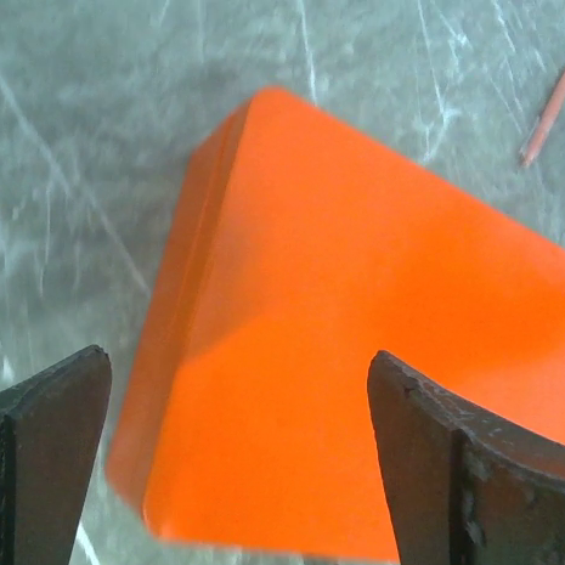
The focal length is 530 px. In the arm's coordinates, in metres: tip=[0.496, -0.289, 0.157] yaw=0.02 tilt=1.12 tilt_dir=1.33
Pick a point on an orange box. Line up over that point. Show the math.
Orange box: pixel (337, 258)
Spot straight below the gripper: (120, 368)
Gap right in the image: about 0.082 m
Gap up in the image: about 0.052 m
Image right, in the arm's axes = (cos(yaw), sin(yaw)) = (cos(0.02), sin(0.02)) = (1.000, 0.020)
Image up, in the arm's axes = (-sin(yaw), cos(yaw)) = (-0.020, 1.000)
Move = gap right * image right + gap up * image up = 0.082 * (1.000, 0.020) + 0.052 * (-0.020, 1.000) = (0.081, 0.054) m
Goal = tip + move = (0.496, -0.289) + (0.081, 0.054) = (0.577, -0.235) m
Distance to move = sqrt(0.081^2 + 0.054^2) = 0.097 m
Lined up before moving (within 0.02 m)? 0.097 >= 0.02, so no
